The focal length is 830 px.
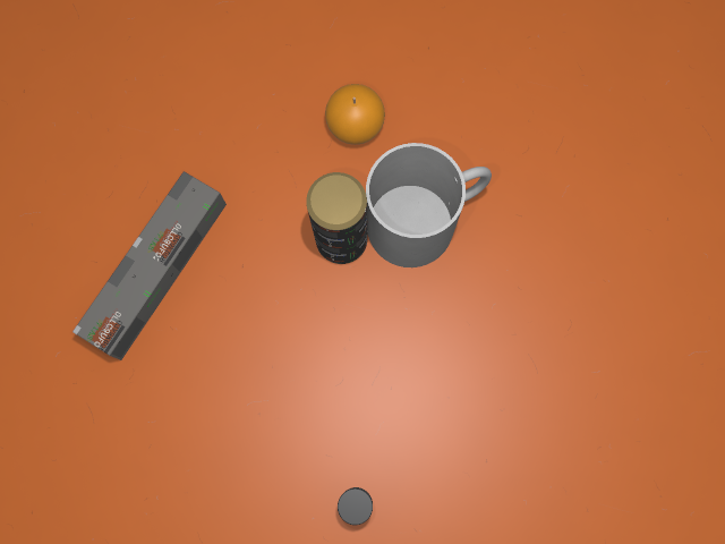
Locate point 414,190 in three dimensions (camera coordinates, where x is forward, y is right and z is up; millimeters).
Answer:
(860, 53, 84)

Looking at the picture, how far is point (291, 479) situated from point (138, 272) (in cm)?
24.9

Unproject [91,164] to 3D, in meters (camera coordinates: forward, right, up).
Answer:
(0.875, -0.286, 0.113)

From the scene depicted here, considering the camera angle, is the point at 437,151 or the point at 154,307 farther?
the point at 154,307

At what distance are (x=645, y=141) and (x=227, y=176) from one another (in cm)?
44.1

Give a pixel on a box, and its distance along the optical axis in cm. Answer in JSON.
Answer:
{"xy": [151, 266], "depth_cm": 80.8}

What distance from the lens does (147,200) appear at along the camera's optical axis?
0.866 metres

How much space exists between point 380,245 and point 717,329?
0.347m

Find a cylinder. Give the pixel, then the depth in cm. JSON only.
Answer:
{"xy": [355, 506], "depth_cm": 75.9}

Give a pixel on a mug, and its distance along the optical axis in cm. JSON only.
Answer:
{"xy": [417, 202], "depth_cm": 85.8}

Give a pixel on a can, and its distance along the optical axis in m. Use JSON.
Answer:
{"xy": [339, 217], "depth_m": 0.719}

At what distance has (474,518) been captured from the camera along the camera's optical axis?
2.593ft

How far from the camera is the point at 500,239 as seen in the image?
33.54 inches

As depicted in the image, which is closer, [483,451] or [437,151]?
[437,151]

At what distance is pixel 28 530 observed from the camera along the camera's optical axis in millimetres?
792

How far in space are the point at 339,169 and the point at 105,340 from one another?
0.954 feet

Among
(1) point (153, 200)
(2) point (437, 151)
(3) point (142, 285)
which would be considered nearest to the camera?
(2) point (437, 151)

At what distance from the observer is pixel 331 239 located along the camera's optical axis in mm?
754

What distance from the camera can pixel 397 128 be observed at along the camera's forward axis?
34.67 inches

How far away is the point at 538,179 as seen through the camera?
2.841 feet

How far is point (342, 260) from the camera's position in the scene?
2.713 feet
